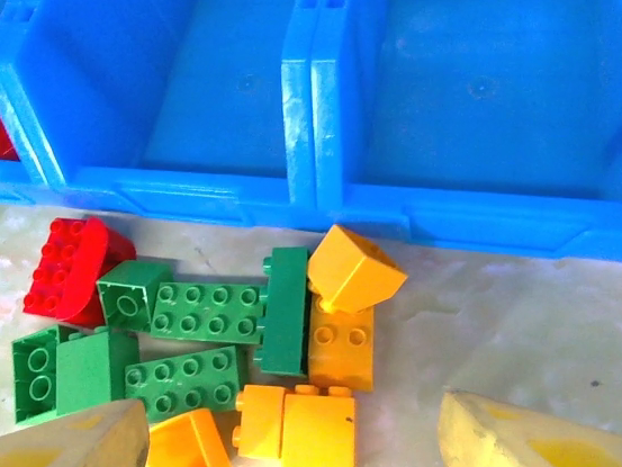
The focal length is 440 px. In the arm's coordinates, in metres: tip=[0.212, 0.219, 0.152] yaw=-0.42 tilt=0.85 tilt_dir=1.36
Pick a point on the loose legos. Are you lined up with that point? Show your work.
Loose legos: pixel (203, 313)
Going straight down, the gripper lands at: (352, 421)
Gap right in the picture ≈ -0.077 m
Gap up in the picture ≈ 0.057 m
Picture right, in the arm's axes = (cos(yaw), sin(yaw)) = (cos(-0.42), sin(-0.42)) = (0.913, -0.408)
Picture up, in the arm's axes = (-sin(yaw), cos(yaw)) = (0.408, 0.913)
Move = gap right · picture right + gap up · picture up = -0.077 · (0.913, -0.408) + 0.057 · (0.408, 0.913) = (-0.047, 0.083) m
New position = tip + move = (0.212, 0.219) + (-0.047, 0.083) = (0.165, 0.302) m
Length of the move = √((-0.047)² + 0.083²) = 0.095 m
Lined up (within 0.02 m)? 0.095 ≥ 0.02, so no
